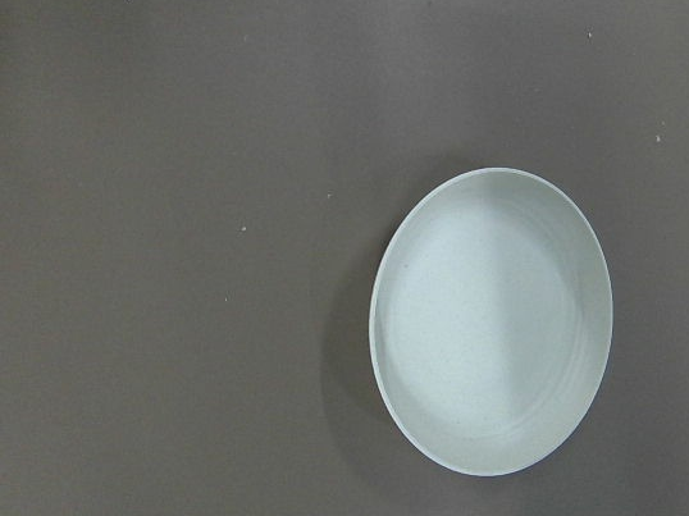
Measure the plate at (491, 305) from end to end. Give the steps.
True size: about 19.5 cm
Opposite edges: (490, 168), (490, 474)
Size in the image = 474 - 168 = 306 px
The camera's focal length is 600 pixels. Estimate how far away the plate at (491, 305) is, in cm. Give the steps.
Distance = focal length * true size / size in the image = 600 * 19.5 / 306 = 38.2 cm
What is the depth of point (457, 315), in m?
0.376
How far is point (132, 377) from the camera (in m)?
0.289
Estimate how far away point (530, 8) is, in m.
0.408
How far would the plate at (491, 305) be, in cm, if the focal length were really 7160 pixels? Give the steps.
Distance = focal length * true size / size in the image = 7160 * 19.5 / 306 = 456.3 cm
